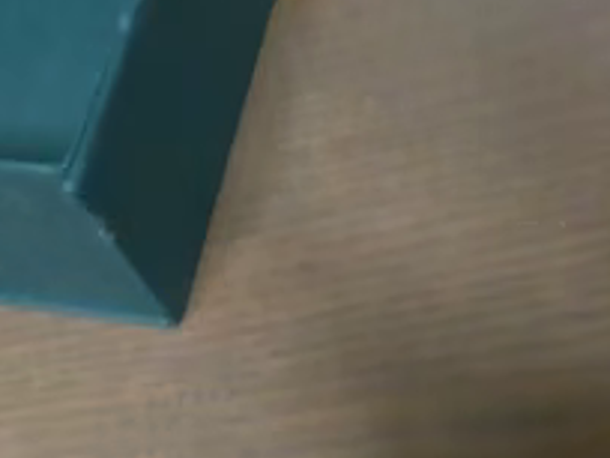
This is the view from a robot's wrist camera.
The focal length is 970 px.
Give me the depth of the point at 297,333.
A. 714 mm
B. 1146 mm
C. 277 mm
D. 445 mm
C.
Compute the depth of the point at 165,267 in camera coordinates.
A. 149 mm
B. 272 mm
B.
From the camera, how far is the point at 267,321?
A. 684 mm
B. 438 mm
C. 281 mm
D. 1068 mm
C.
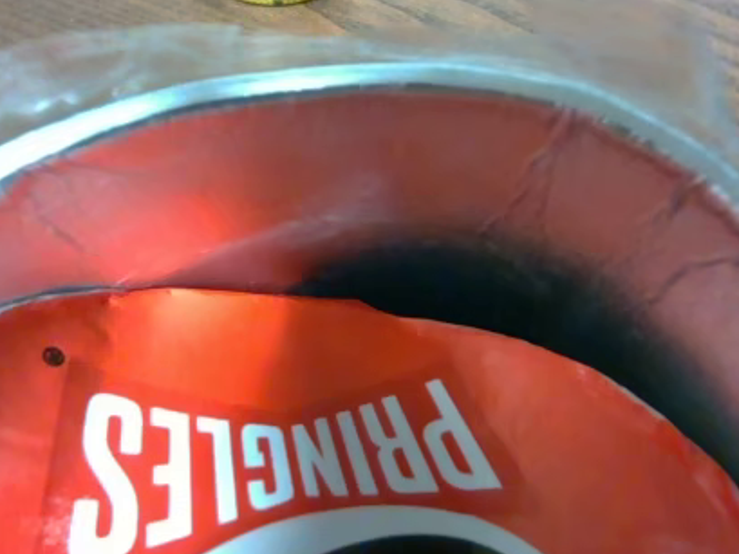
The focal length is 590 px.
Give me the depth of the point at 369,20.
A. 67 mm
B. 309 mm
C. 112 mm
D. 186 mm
D.
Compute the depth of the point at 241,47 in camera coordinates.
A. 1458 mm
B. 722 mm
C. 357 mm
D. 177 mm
D.
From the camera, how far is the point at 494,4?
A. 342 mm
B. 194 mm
B.
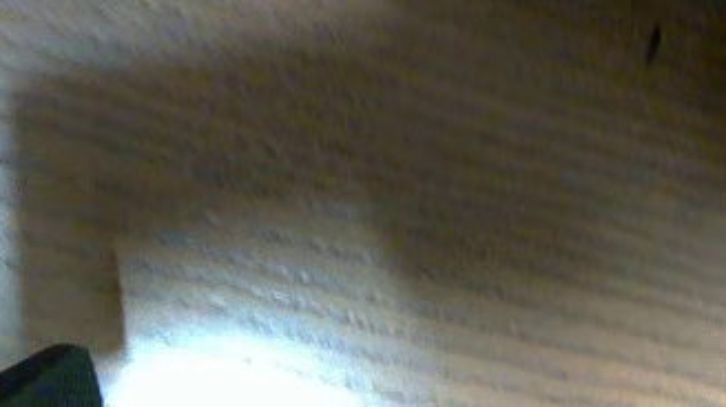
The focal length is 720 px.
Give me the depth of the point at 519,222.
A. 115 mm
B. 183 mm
A.
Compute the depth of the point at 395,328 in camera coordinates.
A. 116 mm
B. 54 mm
A.
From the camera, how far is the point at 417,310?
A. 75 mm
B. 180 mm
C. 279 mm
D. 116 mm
D.
